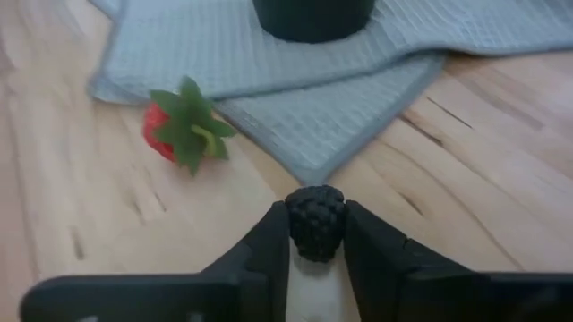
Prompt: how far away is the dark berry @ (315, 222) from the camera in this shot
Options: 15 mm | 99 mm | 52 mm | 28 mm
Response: 99 mm

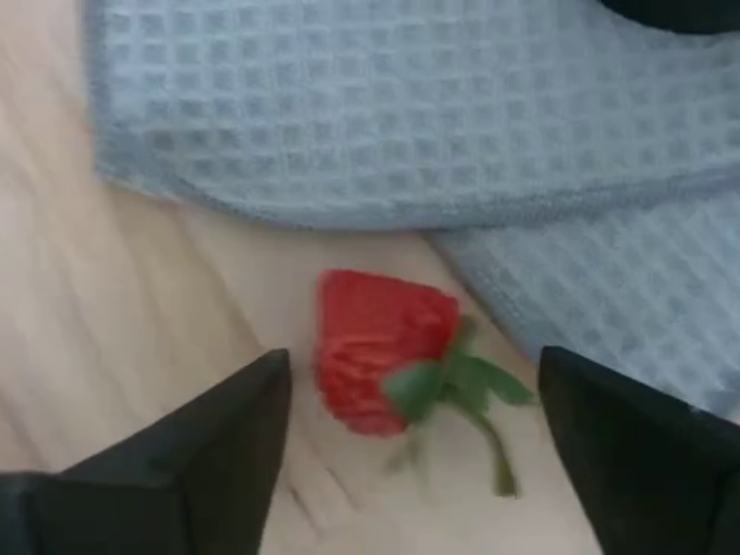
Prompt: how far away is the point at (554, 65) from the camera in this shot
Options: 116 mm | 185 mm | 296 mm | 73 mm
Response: 116 mm

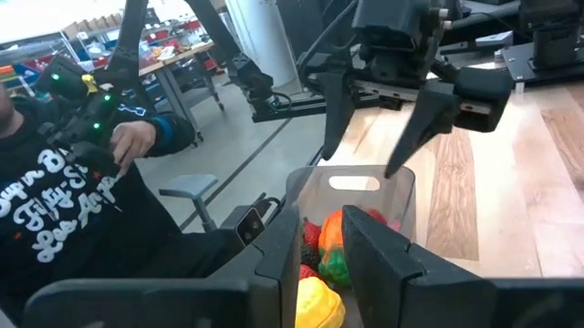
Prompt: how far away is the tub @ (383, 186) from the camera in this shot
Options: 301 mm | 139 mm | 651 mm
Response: 301 mm

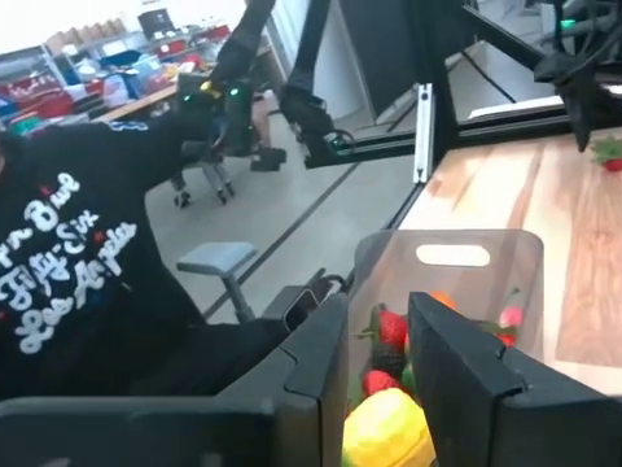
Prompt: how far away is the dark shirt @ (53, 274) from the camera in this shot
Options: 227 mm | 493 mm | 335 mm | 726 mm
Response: 726 mm

